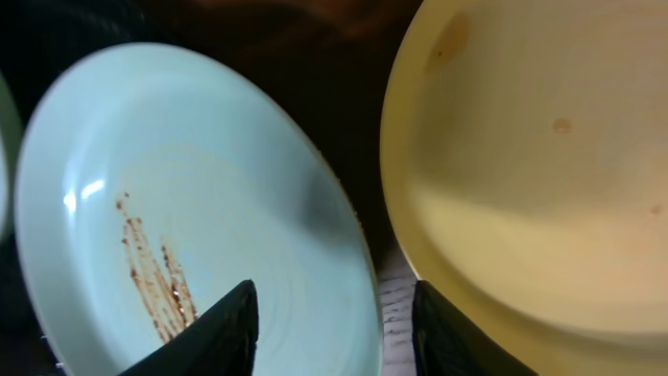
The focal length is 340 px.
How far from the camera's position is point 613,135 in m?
0.13

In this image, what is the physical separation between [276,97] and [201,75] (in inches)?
1.26

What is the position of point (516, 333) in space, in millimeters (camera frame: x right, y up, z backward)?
(77, -61, -139)

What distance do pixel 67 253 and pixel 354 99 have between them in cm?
16.7

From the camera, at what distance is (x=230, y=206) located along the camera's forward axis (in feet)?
0.49

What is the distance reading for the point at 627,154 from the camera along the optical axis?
12.7 cm

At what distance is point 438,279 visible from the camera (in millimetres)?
143

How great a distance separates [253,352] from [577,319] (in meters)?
0.13

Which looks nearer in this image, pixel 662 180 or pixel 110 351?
pixel 662 180

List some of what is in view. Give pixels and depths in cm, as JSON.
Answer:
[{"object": "yellow plate", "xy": [540, 156], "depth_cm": 13.3}]

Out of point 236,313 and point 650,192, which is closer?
point 236,313

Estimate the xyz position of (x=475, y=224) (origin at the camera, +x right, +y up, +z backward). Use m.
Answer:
(0.061, -0.016, -0.143)

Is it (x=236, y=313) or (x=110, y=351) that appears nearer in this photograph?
(x=236, y=313)

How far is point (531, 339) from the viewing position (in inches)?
5.41

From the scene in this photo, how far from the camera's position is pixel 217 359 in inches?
2.56

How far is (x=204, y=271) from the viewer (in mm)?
157

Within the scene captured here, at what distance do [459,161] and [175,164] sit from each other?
0.12m

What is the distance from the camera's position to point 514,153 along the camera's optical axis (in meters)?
0.14
